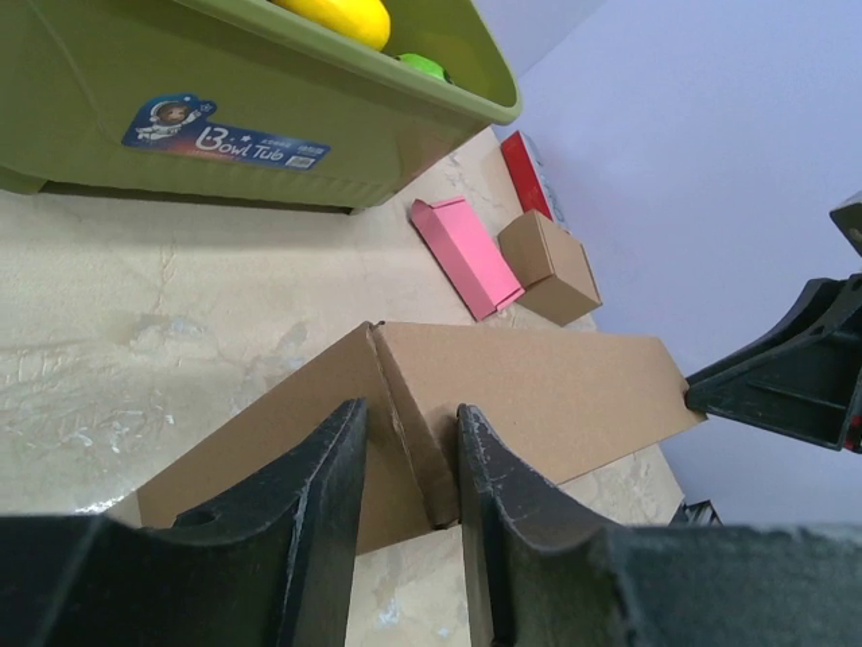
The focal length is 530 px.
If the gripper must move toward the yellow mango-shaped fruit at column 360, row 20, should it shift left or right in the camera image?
left
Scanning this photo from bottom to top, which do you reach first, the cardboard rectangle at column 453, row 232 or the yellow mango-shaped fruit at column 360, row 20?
the cardboard rectangle
